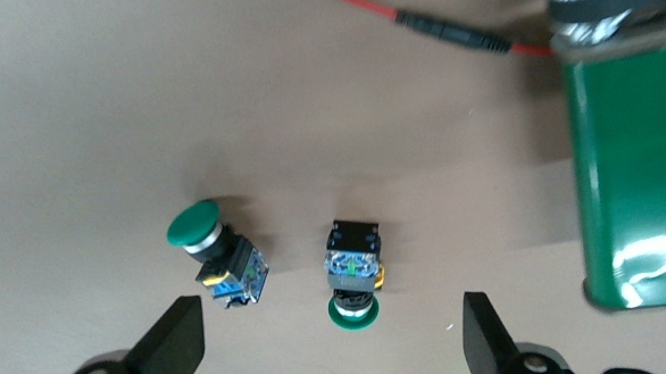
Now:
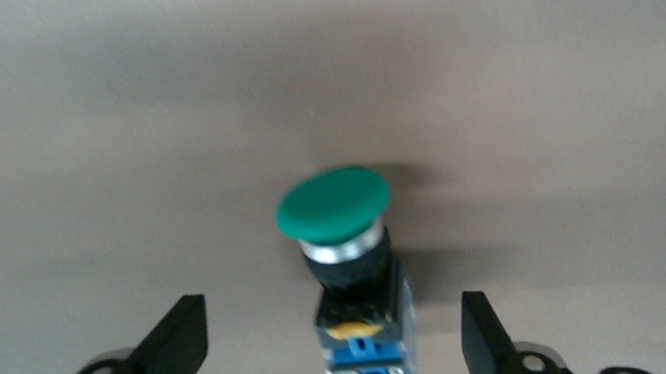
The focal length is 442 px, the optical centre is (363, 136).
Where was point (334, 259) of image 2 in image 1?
[199, 249]
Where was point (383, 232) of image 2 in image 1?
[222, 230]
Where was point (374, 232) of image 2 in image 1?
[215, 232]
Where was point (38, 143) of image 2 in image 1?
[56, 204]
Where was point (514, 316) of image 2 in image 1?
[317, 260]
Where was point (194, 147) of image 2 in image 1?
[130, 198]
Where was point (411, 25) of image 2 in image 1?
[208, 138]
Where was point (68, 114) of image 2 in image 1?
[66, 190]
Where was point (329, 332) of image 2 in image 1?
[203, 282]
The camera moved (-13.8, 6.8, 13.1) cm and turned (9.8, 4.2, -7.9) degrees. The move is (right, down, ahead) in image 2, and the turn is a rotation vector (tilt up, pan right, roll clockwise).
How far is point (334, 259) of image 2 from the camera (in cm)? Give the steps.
In image 1: (199, 249)
Lens distortion: small
Without the rotation = (199, 249) rotated by (-9.8, -4.2, 7.9) degrees = (129, 310)
Shift in x = 129 − 334 = -205 px
Pixels from centre = 129 − 363 = -234 px
Depth = (focal length × move right − pixels from centre × move ahead) / shift = (442 × (-13.8) − (-234) × 13.1) / (-205) = (-6099.6 − (-3065.4)) / (-205) = -3034.2 / (-205) = 14.8 cm
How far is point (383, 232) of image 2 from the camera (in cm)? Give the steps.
In image 1: (222, 230)
Lens distortion: small
Without the rotation = (222, 230) rotated by (-9.8, -4.2, 7.9) degrees = (159, 292)
Shift in x = 159 − 383 = -224 px
Pixels from centre = 159 − 363 = -204 px
Depth = (focal length × move right − pixels from centre × move ahead) / shift = (442 × (-13.8) − (-204) × 13.1) / (-224) = (-6099.6 − (-2672.4)) / (-224) = -3427.2 / (-224) = 15.3 cm
